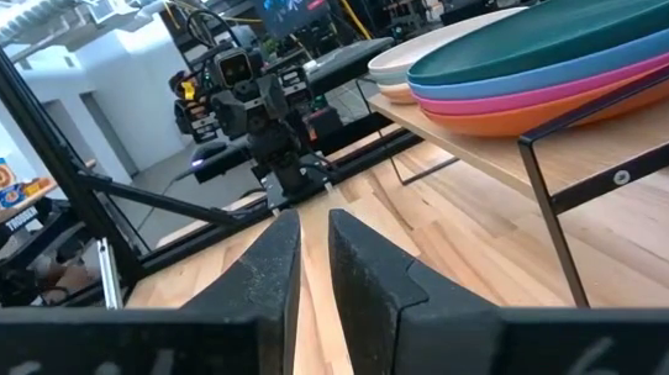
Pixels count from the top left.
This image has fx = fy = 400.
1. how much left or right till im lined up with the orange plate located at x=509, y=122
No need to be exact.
13cm right
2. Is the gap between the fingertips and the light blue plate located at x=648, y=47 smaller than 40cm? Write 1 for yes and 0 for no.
1
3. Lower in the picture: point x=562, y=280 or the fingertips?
point x=562, y=280
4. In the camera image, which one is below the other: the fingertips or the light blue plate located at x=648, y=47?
the fingertips
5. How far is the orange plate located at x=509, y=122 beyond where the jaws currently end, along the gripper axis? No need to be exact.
~14cm
